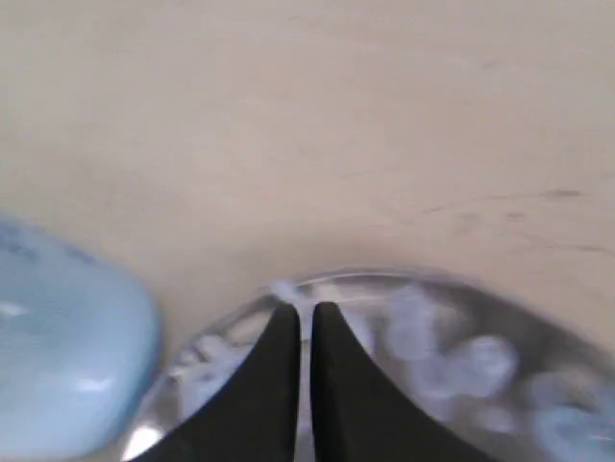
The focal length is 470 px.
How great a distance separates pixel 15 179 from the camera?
300mm

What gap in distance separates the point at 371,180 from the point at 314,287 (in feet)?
0.19

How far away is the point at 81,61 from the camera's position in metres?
0.34

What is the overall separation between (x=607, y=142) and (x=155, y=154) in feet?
0.73

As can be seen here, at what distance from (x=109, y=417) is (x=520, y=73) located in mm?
228

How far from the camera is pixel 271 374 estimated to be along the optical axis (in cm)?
8.2

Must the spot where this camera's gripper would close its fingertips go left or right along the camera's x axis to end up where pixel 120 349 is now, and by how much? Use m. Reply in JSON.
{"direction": "left", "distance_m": 0.071}

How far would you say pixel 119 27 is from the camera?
34.4 centimetres

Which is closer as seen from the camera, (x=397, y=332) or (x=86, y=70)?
(x=397, y=332)

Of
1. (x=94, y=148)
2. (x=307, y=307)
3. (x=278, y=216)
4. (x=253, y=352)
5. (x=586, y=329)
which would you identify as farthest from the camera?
(x=94, y=148)

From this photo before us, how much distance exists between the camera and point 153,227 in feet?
0.81

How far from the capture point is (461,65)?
0.23 m

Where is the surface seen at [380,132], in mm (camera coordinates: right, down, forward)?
(36, -38, 229)

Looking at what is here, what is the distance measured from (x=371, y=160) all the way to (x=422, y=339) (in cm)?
8.8

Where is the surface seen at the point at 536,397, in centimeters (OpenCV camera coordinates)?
(7.2, 5.9, 15.0)

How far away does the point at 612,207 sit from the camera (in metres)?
0.18

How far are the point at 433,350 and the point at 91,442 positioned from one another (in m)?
0.14

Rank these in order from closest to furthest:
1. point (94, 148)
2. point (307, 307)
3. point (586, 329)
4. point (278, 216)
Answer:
point (586, 329) → point (307, 307) → point (278, 216) → point (94, 148)

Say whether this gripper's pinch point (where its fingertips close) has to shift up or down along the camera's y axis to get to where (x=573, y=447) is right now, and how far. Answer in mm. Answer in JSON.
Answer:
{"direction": "down", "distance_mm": 38}

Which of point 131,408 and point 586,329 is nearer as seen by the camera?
point 586,329

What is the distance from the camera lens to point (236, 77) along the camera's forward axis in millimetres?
281

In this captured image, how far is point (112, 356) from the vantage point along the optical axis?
0.18 metres

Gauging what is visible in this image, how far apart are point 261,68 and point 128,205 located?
109mm

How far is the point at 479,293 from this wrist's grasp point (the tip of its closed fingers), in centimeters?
7.8

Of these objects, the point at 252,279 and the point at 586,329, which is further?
the point at 252,279

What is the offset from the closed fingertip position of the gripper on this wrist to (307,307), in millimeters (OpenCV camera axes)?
(1, 7, 69)

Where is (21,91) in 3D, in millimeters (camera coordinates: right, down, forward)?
(-204, -85, 344)
